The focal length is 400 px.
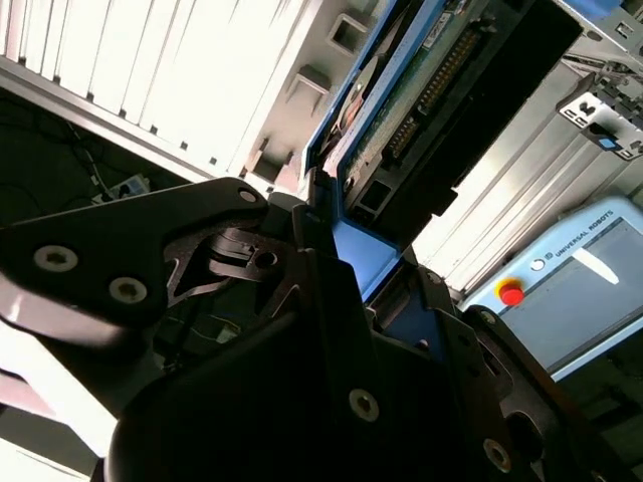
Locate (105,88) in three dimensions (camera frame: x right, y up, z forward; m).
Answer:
(-0.251, 0.177, 0.462)

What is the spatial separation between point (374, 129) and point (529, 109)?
391mm

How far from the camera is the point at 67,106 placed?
0.47 metres

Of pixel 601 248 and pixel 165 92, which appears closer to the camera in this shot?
pixel 165 92

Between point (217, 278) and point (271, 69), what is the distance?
0.39m

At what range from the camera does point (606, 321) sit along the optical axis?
569 mm

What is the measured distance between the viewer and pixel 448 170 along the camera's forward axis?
0.407 feet

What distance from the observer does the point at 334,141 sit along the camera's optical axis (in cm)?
20.0

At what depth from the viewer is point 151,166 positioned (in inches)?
55.15

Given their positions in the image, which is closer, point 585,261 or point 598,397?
point 585,261

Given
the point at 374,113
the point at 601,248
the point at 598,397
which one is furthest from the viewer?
the point at 598,397

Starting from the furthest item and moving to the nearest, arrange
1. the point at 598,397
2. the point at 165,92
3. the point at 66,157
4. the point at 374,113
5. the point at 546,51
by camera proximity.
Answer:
the point at 598,397
the point at 66,157
the point at 165,92
the point at 374,113
the point at 546,51

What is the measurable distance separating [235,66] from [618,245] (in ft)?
1.70

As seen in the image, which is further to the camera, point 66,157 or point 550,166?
point 66,157

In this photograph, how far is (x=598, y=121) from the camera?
1.080 feet

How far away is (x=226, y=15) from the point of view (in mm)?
417

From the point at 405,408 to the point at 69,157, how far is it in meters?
1.63

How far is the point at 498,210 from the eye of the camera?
1.703 ft

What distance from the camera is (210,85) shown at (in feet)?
1.49

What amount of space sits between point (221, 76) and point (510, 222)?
40.8 cm

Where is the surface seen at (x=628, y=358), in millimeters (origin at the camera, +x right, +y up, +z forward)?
(1366, -532, 1742)

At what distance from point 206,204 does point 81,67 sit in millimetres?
468

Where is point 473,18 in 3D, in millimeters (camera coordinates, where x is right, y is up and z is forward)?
(42, 60, 108)
